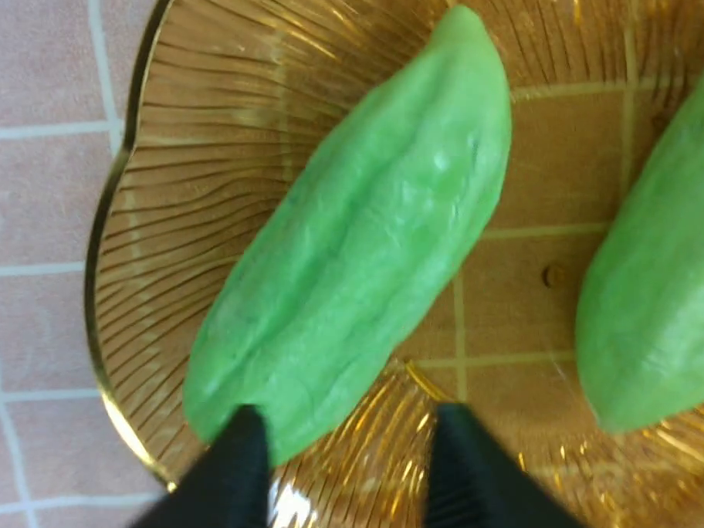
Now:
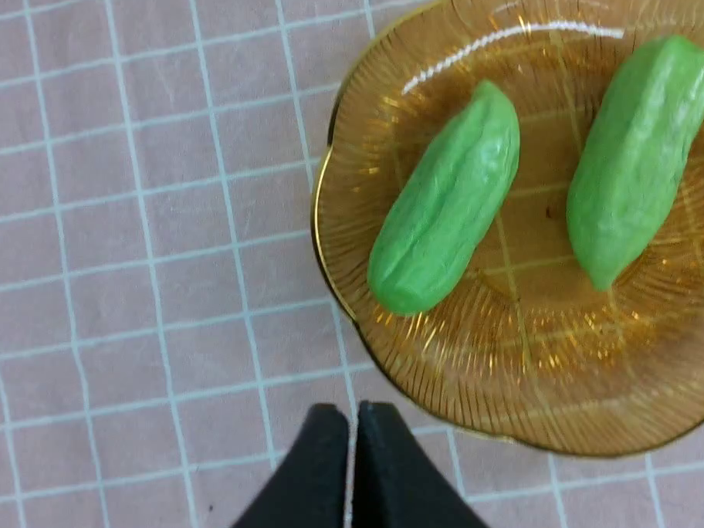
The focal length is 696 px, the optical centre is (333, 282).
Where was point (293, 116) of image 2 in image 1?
[85, 23]
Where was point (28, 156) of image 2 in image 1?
out of view
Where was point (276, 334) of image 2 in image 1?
[55, 429]
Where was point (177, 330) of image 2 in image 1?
out of view
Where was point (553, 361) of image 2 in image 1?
hidden
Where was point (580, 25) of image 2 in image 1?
out of view
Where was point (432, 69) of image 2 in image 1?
out of view
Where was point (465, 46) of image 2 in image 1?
out of view
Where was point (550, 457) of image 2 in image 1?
out of view
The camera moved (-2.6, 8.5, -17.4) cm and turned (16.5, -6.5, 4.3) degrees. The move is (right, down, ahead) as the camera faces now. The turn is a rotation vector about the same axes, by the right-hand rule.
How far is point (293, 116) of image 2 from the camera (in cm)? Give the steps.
Same point in image 1: (85, 23)
Lens distortion: small
Corrected for the turn = (85, 23) rotated by (-16.5, 6.5, -4.3) degrees = (173, 254)
Disparity in y = 254 - 116 = 138 px
Pixels from centre = 254 - 282 = -28 px
Depth = (focal length * move down - pixels from centre * move ahead) / disparity = (696 * 8.5 - (-28) * (-17.4)) / 138 = (5916 - 487.2) / 138 = 5428.8 / 138 = 39.3 cm
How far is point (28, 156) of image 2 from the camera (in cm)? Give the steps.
Same point in image 1: out of view, so can't triangulate
Depth by eye ≈ 39.8 cm
